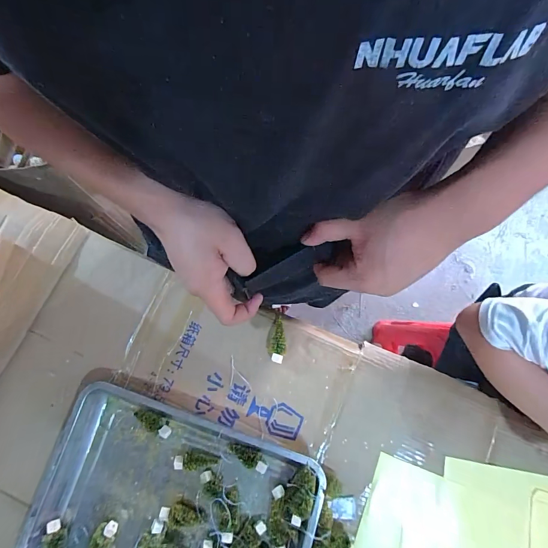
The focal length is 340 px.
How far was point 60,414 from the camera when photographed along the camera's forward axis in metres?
0.61

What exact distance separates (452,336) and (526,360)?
0.32m

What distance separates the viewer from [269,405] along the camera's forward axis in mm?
619

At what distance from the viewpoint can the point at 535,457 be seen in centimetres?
60.0

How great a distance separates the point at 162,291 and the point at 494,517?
71.0cm

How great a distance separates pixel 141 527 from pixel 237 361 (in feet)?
1.02

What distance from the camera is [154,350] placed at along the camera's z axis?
2.080ft

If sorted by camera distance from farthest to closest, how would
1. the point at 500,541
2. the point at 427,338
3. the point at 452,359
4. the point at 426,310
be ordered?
the point at 426,310 > the point at 427,338 > the point at 452,359 > the point at 500,541

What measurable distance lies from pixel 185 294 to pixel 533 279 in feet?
4.71

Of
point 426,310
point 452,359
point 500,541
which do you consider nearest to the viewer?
point 500,541

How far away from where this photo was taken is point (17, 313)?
623 millimetres

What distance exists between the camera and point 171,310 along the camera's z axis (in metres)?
0.65

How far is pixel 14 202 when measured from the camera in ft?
2.25

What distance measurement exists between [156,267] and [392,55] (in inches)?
24.13

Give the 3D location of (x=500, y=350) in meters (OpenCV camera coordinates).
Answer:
(0.350, 0.118, 0.533)

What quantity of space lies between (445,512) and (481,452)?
121mm

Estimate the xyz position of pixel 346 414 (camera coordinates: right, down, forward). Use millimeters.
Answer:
(131, 256, 619)

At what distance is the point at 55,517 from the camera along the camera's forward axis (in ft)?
1.82

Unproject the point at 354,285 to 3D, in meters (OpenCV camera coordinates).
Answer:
(0.070, 0.010, 0.298)

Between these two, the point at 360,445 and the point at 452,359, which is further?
the point at 452,359

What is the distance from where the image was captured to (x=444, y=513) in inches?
23.10

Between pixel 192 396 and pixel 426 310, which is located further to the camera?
pixel 426 310

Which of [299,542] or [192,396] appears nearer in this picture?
[299,542]
